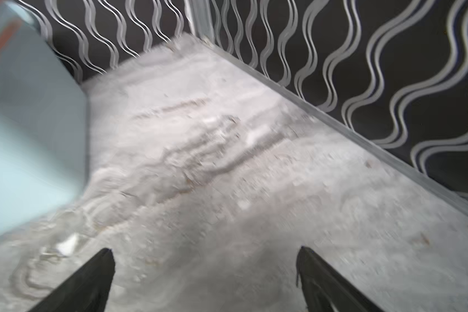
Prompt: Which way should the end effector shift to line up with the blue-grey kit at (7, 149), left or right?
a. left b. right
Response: a

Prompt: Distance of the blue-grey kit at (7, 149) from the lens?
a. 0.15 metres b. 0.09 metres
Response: a

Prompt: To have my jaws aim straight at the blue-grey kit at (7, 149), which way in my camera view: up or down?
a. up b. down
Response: a

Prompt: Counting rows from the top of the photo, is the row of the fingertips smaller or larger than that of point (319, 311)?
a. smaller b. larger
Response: a

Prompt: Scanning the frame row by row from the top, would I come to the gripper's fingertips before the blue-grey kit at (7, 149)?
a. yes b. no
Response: b

